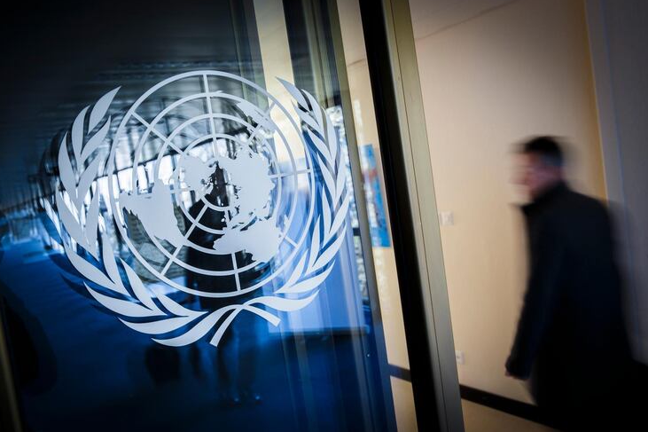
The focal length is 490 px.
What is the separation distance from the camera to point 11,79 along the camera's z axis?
0.81 meters

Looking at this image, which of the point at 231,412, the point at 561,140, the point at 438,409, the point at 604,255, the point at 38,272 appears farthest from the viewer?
the point at 561,140

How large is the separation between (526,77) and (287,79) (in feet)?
5.97

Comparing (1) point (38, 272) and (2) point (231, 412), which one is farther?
(2) point (231, 412)

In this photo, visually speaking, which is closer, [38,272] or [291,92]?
[38,272]

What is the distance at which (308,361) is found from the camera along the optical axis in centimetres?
115

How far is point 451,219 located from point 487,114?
0.64m

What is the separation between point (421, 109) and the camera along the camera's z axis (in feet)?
4.45

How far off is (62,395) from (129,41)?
0.66 m

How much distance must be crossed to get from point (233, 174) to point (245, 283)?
234 mm

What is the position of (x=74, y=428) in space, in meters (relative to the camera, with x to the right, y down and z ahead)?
(-0.45, 0.38, 0.87)

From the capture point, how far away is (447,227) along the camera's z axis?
2953mm

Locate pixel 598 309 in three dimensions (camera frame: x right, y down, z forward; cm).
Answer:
(112, 38, 201)

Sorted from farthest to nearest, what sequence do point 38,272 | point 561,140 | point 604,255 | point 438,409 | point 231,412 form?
point 561,140 → point 604,255 → point 438,409 → point 231,412 → point 38,272

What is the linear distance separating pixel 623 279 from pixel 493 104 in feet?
3.47

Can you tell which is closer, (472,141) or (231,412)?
(231,412)

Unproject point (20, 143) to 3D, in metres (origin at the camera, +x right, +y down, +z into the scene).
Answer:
(-0.51, -0.12, 0.81)

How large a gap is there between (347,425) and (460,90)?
1.94 meters

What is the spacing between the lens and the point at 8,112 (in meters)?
0.81

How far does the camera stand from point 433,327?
1.36m

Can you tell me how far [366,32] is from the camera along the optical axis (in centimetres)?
131

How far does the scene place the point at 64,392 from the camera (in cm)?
85

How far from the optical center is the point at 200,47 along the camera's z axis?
1.00m
